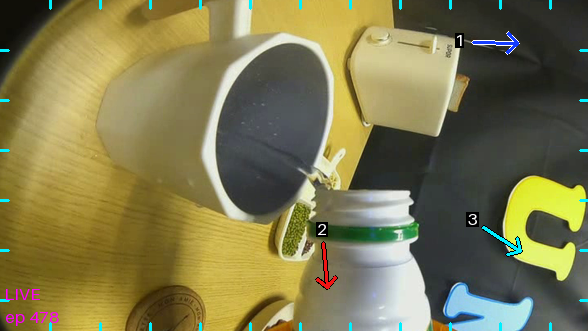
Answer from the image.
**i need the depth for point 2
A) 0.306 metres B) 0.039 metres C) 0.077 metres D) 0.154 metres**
C) 0.077 metres

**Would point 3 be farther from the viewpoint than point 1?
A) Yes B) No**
B) No

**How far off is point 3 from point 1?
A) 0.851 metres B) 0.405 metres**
A) 0.851 metres

